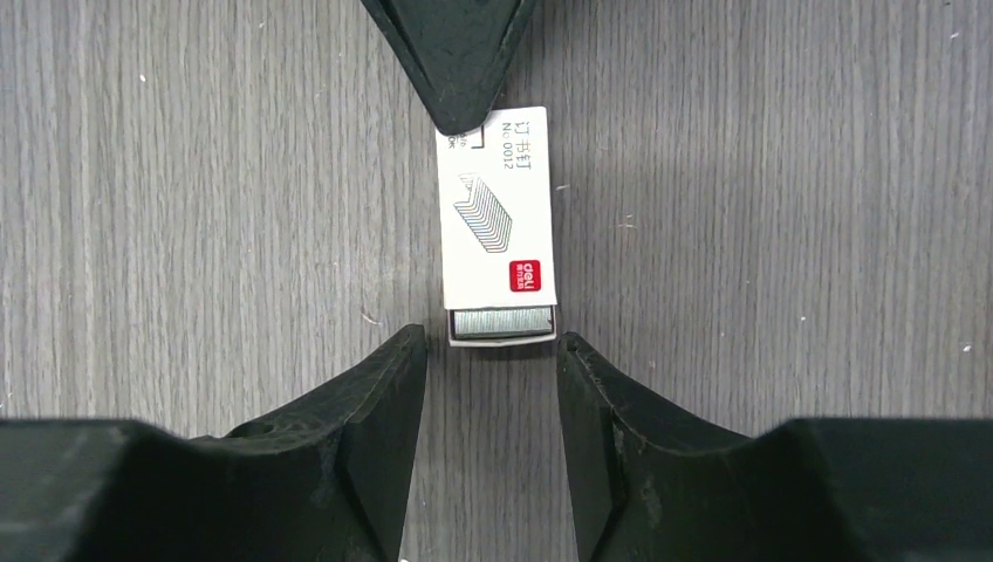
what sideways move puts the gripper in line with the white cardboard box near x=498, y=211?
0.3 centimeters right
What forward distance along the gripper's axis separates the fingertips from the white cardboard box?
2.1 centimeters
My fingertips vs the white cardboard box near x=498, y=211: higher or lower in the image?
lower
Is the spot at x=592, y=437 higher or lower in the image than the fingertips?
lower
